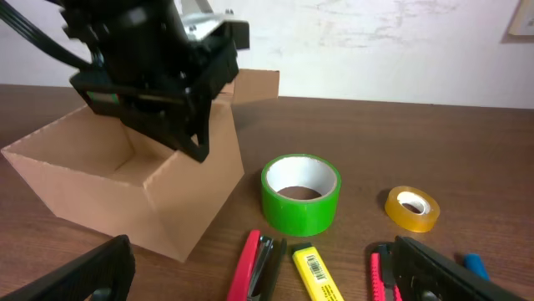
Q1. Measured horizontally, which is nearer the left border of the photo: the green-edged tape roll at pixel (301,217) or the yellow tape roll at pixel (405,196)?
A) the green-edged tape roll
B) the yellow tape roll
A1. A

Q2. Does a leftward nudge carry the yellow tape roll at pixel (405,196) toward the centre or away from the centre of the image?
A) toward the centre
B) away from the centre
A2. A

